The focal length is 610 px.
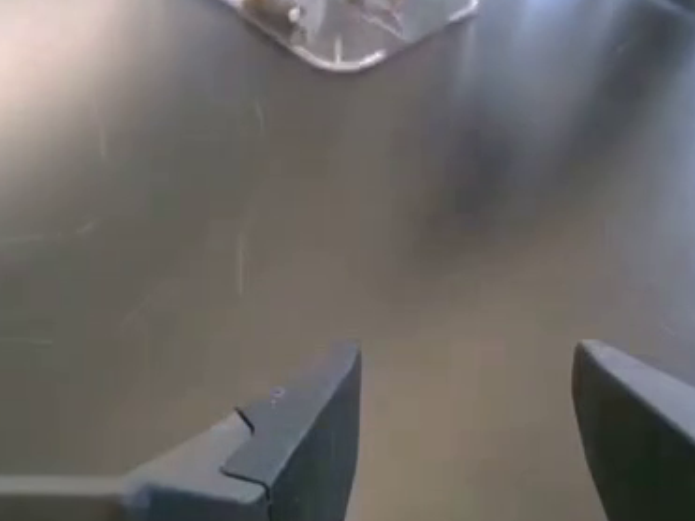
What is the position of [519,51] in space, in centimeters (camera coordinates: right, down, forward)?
(11.4, -13.8, 39.2)

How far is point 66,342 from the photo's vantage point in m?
0.259

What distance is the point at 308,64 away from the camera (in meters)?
0.377

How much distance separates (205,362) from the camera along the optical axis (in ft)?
0.832

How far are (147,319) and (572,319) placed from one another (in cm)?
18.7

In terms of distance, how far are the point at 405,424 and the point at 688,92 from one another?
11.48 inches

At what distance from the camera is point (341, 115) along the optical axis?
0.349 m

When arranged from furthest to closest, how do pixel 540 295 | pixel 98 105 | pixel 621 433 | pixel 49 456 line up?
pixel 98 105
pixel 540 295
pixel 49 456
pixel 621 433

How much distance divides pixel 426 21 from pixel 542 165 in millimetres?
149

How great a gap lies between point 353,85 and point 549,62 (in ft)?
0.432

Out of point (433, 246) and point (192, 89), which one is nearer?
point (433, 246)

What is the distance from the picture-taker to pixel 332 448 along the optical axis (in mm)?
85

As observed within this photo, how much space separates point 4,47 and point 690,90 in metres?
0.426

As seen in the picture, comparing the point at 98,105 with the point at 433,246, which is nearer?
the point at 433,246

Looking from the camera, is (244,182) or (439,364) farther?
(244,182)

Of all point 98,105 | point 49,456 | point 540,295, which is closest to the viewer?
point 49,456

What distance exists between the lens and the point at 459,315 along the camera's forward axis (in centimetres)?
26.8

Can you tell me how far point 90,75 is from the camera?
36.5 centimetres

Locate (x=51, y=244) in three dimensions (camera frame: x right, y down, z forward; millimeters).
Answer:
(-135, -7, 289)

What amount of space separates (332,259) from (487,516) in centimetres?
13.0

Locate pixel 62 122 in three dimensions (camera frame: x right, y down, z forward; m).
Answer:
(-0.153, -0.075, 0.341)

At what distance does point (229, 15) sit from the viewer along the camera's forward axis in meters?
0.407

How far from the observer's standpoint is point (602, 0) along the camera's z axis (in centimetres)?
43.5
